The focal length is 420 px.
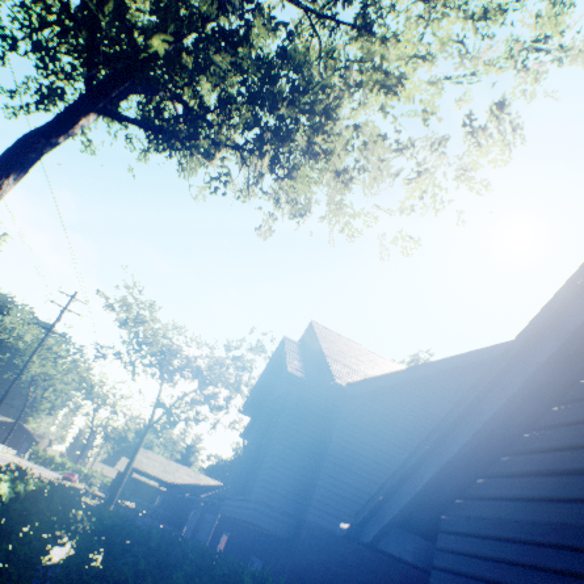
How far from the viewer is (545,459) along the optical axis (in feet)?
10.9

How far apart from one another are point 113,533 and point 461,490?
4585 millimetres

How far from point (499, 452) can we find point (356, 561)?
7612 millimetres

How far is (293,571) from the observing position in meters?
8.87

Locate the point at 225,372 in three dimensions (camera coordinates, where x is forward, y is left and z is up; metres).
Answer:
(34.82, 5.74, -7.01)

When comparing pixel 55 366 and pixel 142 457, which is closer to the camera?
pixel 142 457

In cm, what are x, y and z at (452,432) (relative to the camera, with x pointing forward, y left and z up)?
(369, -142, -128)

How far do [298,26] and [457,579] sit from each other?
14.6 meters

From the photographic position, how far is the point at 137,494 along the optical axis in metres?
59.3

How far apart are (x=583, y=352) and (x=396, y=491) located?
201 cm

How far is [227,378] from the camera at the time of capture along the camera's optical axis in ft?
110

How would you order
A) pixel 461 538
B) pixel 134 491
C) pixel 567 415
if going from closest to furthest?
pixel 567 415 → pixel 461 538 → pixel 134 491

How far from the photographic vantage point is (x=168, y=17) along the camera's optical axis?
7.54 meters

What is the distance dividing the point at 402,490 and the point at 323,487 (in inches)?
265

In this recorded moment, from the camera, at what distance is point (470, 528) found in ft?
11.9

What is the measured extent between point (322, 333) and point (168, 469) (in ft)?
101

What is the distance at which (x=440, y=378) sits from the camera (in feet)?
41.2

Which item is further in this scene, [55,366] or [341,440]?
[55,366]

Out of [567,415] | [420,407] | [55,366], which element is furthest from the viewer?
[55,366]

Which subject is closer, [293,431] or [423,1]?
[423,1]

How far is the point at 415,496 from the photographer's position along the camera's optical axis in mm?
3714

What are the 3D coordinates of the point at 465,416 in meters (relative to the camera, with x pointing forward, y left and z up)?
(3.63, -1.50, -1.11)

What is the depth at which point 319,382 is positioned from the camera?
1138 cm
